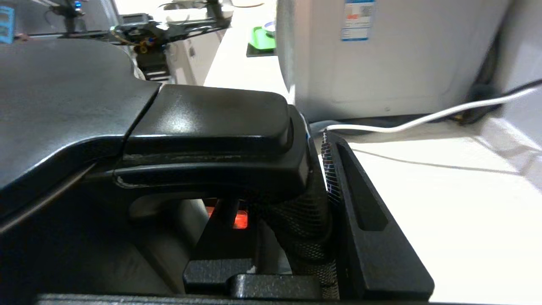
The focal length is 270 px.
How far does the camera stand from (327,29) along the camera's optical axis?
0.43 metres

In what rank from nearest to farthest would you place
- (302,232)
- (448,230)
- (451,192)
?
(302,232), (448,230), (451,192)

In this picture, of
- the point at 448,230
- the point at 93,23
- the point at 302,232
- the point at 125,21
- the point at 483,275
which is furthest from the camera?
the point at 93,23

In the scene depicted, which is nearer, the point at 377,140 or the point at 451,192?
the point at 451,192

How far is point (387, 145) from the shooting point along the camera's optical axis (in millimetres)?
514

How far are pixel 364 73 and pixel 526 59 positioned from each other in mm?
255

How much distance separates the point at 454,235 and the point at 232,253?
401 millimetres

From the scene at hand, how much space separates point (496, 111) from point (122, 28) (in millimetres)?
1294

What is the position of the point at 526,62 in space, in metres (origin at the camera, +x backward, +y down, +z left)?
(-0.442, -0.152, -0.411)

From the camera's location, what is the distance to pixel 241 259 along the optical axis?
71 millimetres

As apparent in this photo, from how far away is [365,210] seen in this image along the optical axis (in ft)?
0.27

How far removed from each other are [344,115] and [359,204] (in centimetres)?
47.0

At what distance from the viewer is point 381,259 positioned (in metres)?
0.07

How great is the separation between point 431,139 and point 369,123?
12.3cm

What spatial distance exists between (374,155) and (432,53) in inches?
7.93

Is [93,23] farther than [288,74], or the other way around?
[93,23]

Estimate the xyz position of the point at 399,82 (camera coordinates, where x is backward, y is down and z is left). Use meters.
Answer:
(-0.497, -0.132, -0.229)

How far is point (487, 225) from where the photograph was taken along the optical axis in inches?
14.86

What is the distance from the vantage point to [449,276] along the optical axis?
327mm

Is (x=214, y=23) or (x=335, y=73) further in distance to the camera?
(x=214, y=23)

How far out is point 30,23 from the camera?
4.358 feet

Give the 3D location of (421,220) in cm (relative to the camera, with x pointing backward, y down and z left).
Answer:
(-39.3, 9.4, -21.2)

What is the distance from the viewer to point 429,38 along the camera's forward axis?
1.477ft
